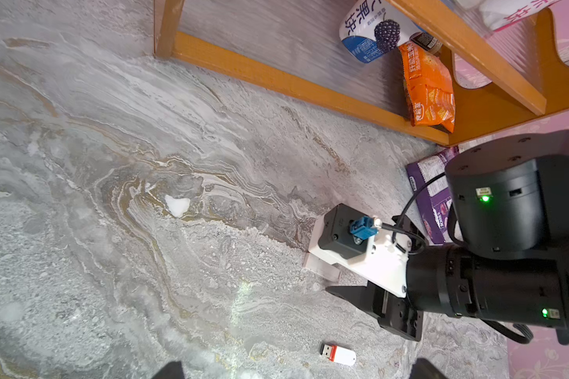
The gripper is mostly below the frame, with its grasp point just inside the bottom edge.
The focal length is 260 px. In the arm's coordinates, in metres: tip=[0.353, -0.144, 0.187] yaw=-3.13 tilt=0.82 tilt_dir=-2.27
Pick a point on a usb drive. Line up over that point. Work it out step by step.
Usb drive: pixel (336, 353)
Going straight down, the gripper lands at: (187, 303)
Offset right in the image ≈ 0.172 m
Offset up in the image ≈ -0.071 m
Image right, in the arm's axes = (cos(yaw), sin(yaw)) = (cos(-3.13), sin(-3.13)) = (-1.000, -0.012)
Image up, in the arm's axes = (-sin(yaw), cos(yaw)) = (0.012, -1.000)
Move = offset right * image right + offset up * image up = 0.172 * (-1.000, -0.012) + (-0.071) * (0.012, -1.000) = (-0.173, 0.069) m
Target = tip + move = (0.353, -0.144) + (-0.173, 0.069) = (0.180, -0.075) m
Length of the move = sqrt((-0.173)^2 + 0.069^2) = 0.186 m
Lined up already (within 0.02 m)? 0.186 >= 0.02, so no
